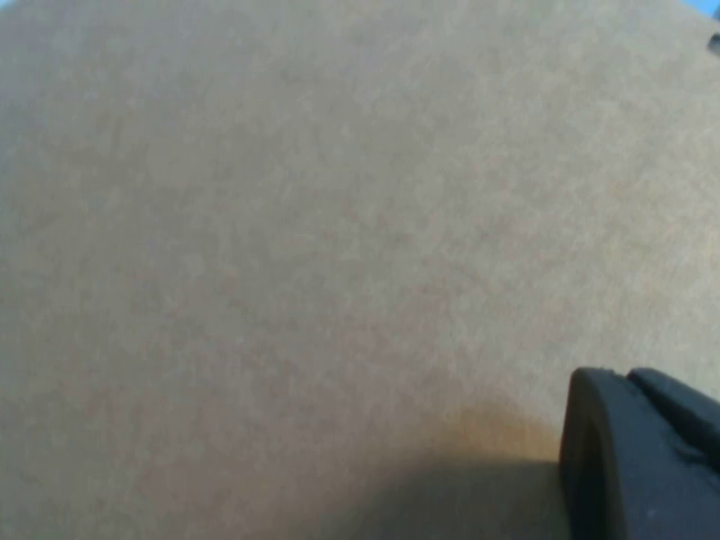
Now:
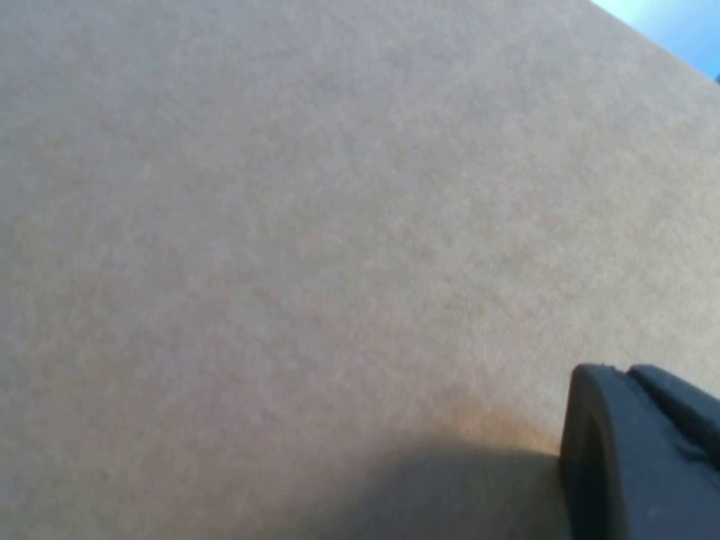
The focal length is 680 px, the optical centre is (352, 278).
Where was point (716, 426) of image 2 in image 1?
on the gripper
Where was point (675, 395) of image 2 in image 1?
on the gripper
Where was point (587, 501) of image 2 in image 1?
on the gripper
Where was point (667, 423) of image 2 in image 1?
on the gripper
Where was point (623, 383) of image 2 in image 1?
on the gripper
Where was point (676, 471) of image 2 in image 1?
on the gripper
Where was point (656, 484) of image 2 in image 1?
on the gripper
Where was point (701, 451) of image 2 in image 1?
on the gripper
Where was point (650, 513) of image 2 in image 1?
on the gripper
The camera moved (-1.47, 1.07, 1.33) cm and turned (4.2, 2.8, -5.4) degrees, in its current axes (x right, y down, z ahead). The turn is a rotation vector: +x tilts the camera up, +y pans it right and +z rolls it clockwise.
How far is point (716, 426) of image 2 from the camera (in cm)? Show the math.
Same point in image 1: it moves with the camera, so can't triangulate
Estimated depth ≈ 8.9 cm
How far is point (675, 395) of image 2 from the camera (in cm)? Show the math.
Same point in image 1: it moves with the camera, so can't triangulate
Estimated depth ≈ 9.9 cm
